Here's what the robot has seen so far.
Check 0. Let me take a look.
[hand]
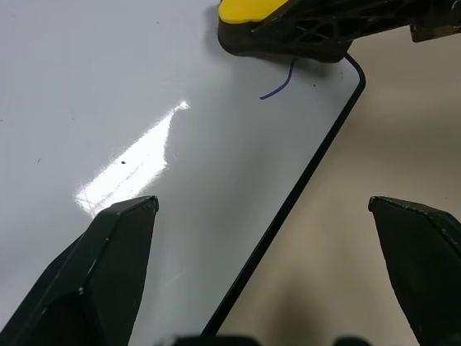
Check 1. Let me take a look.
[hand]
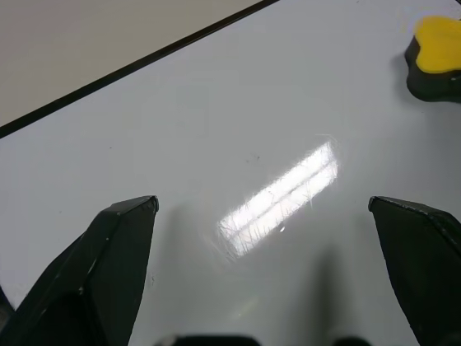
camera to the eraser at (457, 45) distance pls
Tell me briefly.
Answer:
14.6 cm.
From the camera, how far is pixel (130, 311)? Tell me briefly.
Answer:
Depth: 7.5 cm.
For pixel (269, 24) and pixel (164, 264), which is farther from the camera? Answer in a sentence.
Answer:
Pixel (269, 24), it's more distant.
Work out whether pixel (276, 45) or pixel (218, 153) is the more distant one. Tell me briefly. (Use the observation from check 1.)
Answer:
Farther: pixel (276, 45)
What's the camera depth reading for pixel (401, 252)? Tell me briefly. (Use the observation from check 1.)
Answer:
8.3 cm or so.
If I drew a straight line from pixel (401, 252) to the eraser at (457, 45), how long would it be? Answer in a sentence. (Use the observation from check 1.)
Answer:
It's about 11.8 cm.
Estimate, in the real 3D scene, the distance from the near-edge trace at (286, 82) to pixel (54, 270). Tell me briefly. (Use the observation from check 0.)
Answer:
About 14.2 cm, straight-line.
